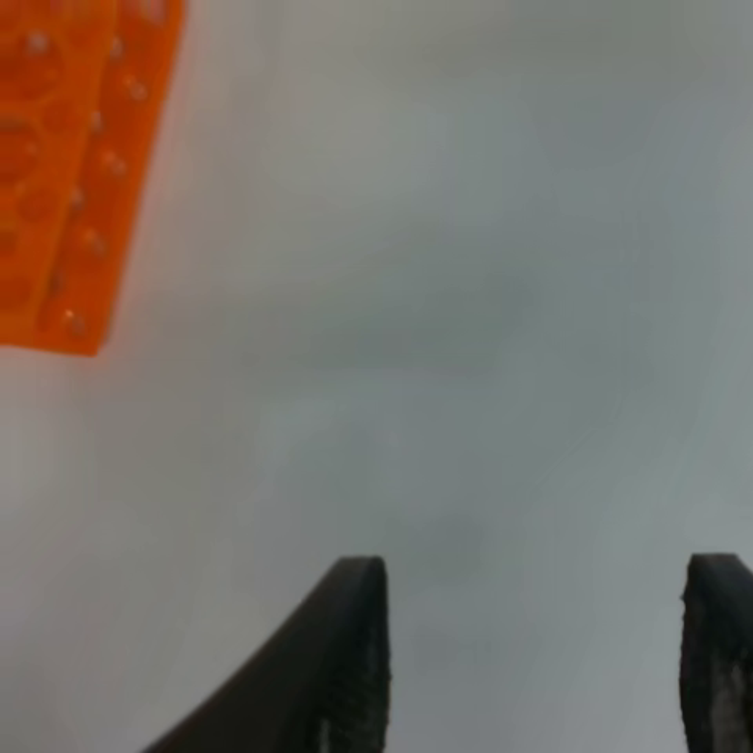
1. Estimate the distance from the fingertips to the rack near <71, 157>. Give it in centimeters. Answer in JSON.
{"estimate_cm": 32.0}
